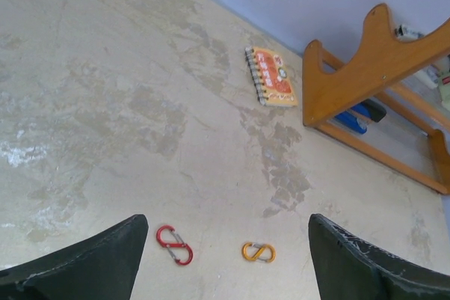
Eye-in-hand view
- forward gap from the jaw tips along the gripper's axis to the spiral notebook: 34 cm
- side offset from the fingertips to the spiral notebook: 6 cm right
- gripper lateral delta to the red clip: 6 cm left
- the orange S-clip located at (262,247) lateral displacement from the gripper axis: 3 cm right
